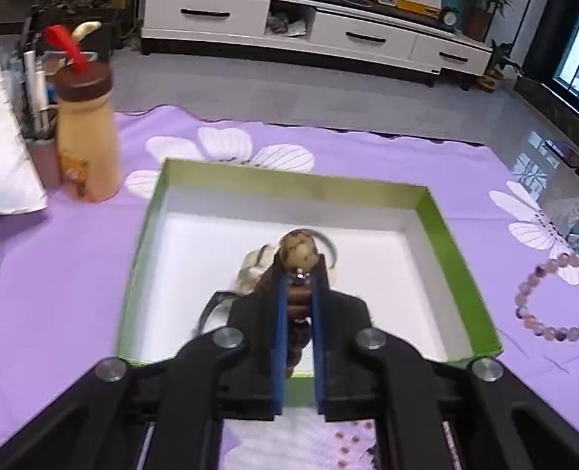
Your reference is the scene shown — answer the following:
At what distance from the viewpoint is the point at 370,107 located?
168.4cm

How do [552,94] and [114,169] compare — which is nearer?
[114,169]

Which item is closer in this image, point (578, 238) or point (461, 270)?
point (461, 270)

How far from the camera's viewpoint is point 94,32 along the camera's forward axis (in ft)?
4.317

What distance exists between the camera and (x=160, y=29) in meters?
1.516

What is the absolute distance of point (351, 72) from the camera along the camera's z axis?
1.933 metres

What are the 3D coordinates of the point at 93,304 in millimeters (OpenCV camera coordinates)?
(-169, 67, 296)

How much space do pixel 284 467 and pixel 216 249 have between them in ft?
0.703

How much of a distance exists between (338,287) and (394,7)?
2.066m

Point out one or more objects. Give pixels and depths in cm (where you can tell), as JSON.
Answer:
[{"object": "green box", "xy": [450, 249], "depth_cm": 33.9}, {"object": "tan bottle", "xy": [86, 142], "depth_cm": 32.4}, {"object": "brown wooden bead bracelet", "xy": [298, 250]}]

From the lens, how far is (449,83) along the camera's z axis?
7.283 feet

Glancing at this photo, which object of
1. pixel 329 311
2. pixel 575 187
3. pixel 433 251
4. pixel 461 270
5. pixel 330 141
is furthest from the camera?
pixel 575 187

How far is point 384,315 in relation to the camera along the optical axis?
1.153ft

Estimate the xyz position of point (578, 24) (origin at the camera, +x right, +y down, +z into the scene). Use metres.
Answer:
(2.294, -1.521, 1.953)

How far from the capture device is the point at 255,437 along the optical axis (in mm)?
254

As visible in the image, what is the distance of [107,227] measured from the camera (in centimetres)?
35.6

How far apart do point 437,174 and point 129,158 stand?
446 mm

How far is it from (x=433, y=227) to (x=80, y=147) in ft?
1.201
